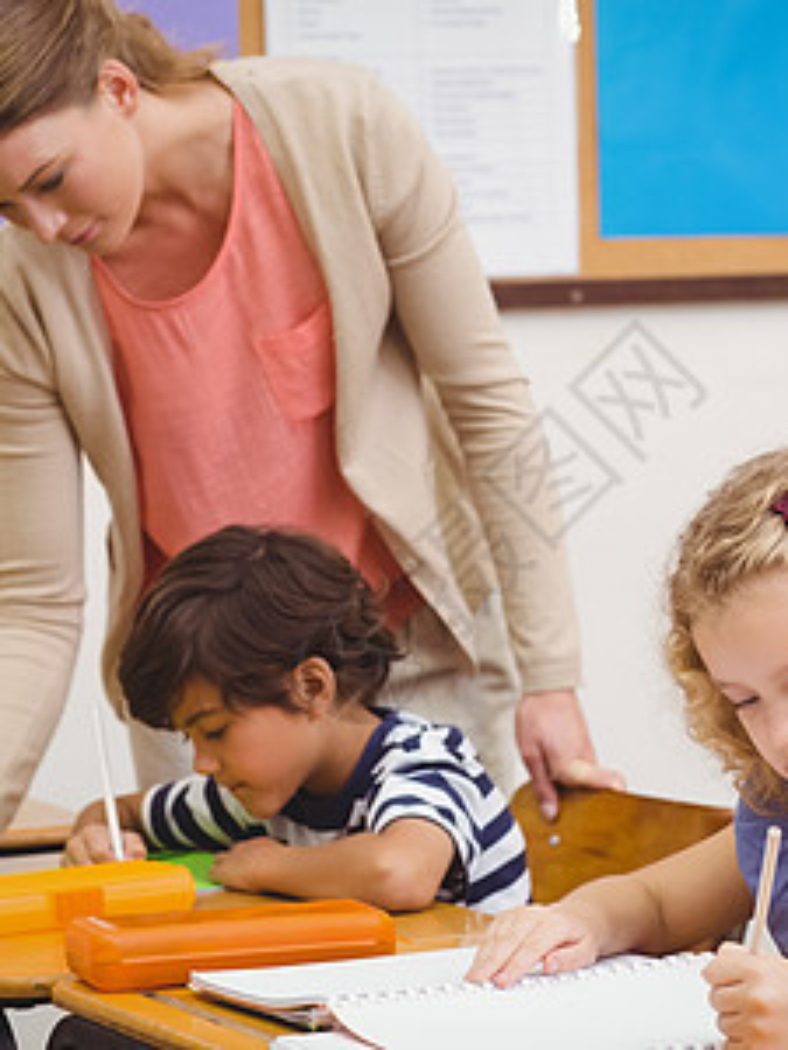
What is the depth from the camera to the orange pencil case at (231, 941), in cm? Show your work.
Edge pixels: (66, 959), (395, 928)
Physical size across the line of sight ≈ 22.9 cm
Apparent size = √((395 - 66)² + (959 - 928)²) = 330 px
Focal length ≈ 4200 px
Depth = focal length × physical size / apparent size = 4200 × 22.9 / 330 = 291.5 cm
